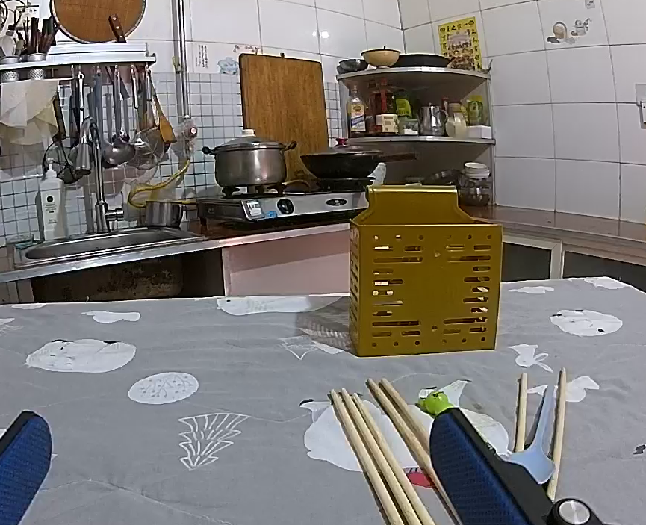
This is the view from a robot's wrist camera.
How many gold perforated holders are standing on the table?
There is one gold perforated holder on the table.
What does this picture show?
It shows a kitchen with a gold perforated holder and some chopsticks on a table covered by a gray patterned cloth, with a stove, a sink and shelves behind.
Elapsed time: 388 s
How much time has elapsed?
388 seconds have elapsed.
From this vantage point, how far off is the pot near column 246, row 167 in meters?
About 1.48 m.
